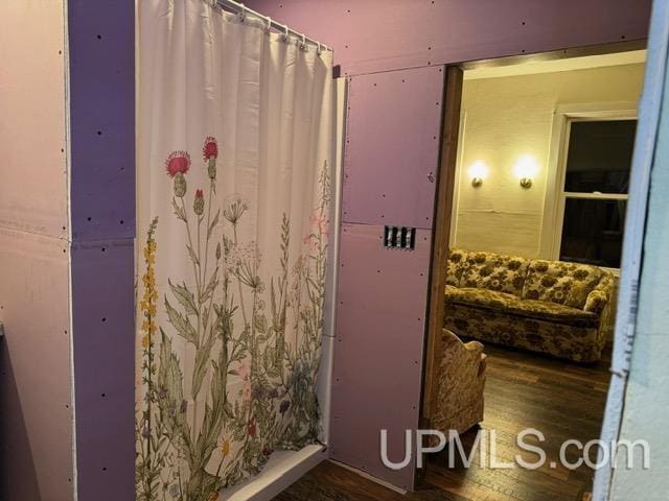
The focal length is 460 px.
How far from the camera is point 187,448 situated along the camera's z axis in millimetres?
1831

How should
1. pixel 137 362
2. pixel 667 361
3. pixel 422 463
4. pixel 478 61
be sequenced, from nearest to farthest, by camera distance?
pixel 667 361, pixel 137 362, pixel 478 61, pixel 422 463

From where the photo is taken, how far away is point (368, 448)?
2414mm

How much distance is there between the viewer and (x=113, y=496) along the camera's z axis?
52.9 inches

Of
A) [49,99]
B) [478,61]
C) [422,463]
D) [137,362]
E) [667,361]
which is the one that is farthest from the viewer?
[422,463]

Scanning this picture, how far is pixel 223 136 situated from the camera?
1835mm

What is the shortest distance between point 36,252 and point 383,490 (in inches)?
74.9

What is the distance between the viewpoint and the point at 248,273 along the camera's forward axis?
2.04 m

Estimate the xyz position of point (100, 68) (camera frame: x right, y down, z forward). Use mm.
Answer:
(-585, -456, 1162)

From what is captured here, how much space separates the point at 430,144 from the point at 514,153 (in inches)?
143

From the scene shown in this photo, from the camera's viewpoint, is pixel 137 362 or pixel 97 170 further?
pixel 137 362

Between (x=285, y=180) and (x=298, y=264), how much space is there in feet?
1.44

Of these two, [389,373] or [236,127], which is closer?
[236,127]

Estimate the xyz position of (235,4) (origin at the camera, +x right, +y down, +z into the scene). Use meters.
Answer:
(-0.39, -0.97, 1.82)

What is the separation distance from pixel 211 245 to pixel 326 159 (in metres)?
0.84

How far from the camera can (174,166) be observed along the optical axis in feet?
5.45

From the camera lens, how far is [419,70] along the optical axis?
2125 millimetres

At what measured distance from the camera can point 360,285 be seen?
2.39 m

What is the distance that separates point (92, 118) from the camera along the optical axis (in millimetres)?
1162

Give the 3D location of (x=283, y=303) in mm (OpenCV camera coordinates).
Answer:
(-249, 259, 2279)

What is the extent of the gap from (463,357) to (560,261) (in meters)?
3.05

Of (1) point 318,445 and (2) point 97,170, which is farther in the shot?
(1) point 318,445

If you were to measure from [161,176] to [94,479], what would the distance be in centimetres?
96
